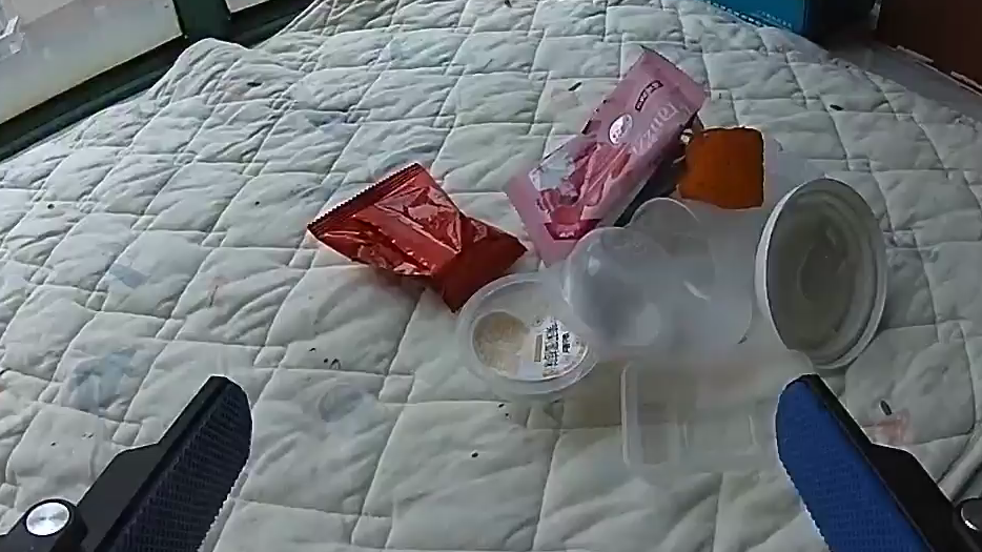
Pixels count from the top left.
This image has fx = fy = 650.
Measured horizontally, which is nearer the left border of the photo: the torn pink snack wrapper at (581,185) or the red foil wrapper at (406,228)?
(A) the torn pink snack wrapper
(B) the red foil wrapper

B

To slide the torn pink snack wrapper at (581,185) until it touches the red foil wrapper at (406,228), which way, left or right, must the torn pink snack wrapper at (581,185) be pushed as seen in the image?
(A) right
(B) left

B

